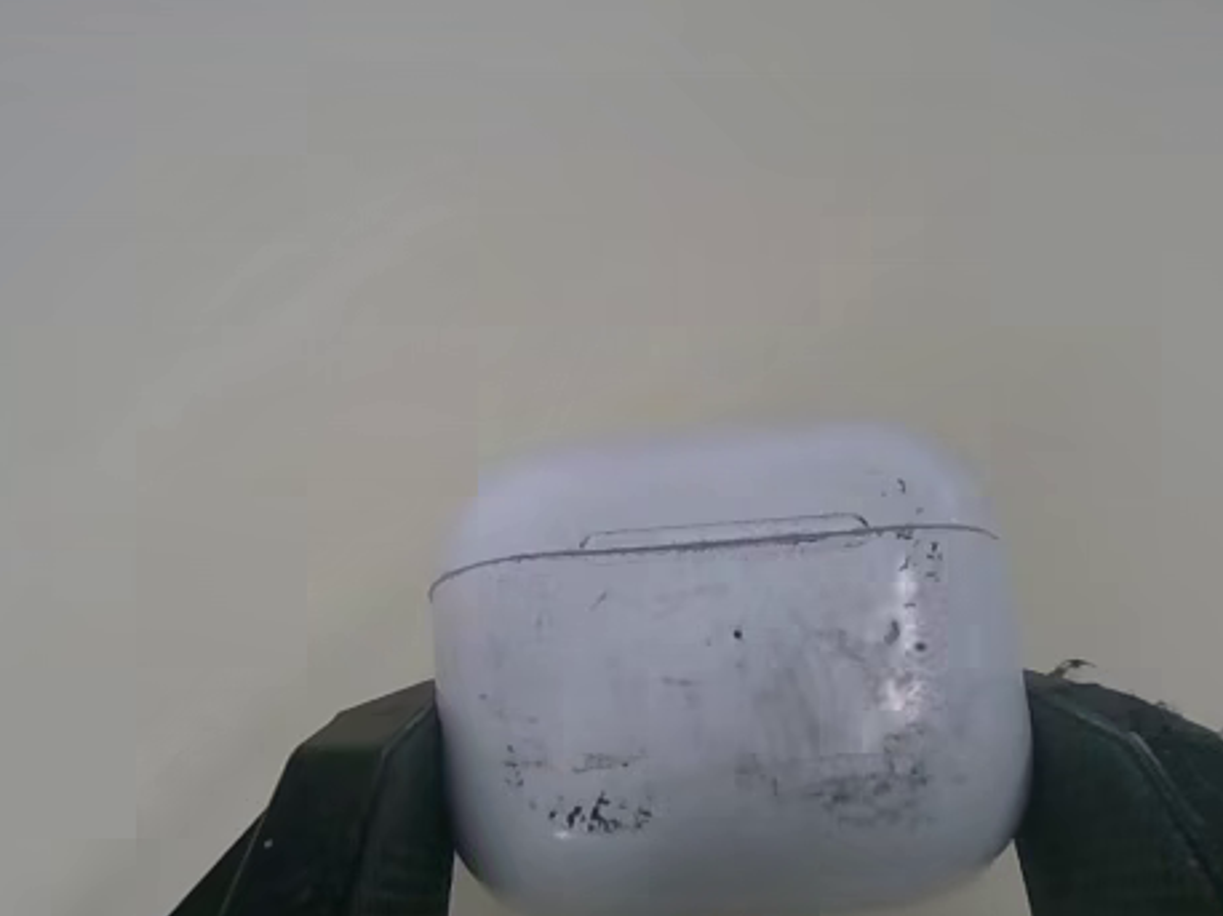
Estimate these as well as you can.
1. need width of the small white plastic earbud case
Roughly 4.8cm
